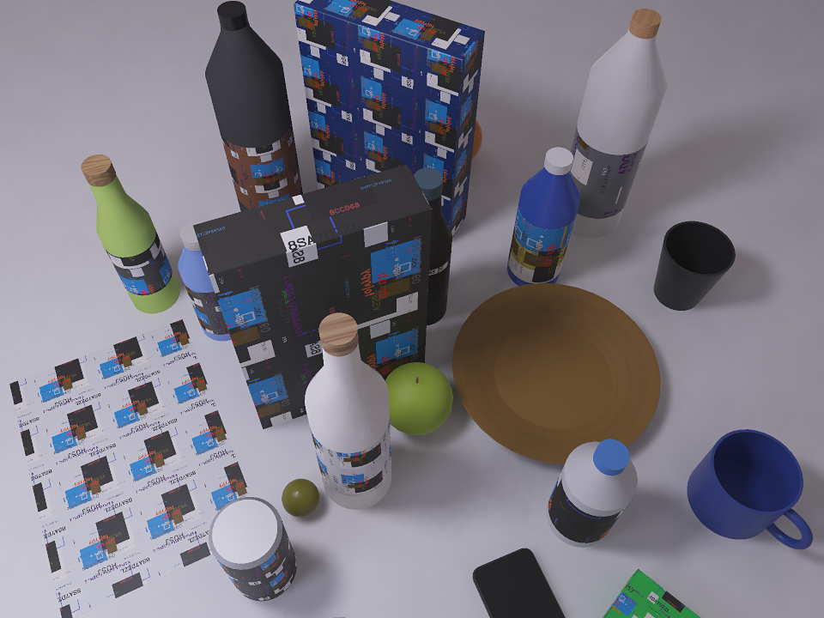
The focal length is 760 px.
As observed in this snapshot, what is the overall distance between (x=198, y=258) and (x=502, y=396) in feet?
1.239

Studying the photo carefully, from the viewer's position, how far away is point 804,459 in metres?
0.857

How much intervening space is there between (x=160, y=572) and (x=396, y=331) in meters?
0.345

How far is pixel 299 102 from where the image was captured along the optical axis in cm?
118.1

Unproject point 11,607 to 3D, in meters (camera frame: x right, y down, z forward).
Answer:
(-0.399, 0.297, 0.759)

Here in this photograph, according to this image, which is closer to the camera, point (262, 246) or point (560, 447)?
point (262, 246)

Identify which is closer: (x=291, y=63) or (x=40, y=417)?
(x=40, y=417)

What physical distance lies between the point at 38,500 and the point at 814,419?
34.53 inches

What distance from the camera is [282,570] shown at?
72.3 centimetres

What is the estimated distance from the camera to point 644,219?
1055 mm

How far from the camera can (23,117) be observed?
3.795 ft

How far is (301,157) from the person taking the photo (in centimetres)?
111.5

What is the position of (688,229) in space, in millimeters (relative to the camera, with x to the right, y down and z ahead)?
(342, -98, 940)

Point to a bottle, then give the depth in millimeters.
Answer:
(616, 124), 870 millimeters

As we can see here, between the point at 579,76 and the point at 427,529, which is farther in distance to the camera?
the point at 579,76

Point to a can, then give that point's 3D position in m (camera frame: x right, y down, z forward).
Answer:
(253,548), at (-0.140, 0.211, 0.674)

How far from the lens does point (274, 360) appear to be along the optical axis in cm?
76.4

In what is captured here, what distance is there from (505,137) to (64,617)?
83.8cm

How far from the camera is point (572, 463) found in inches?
28.41
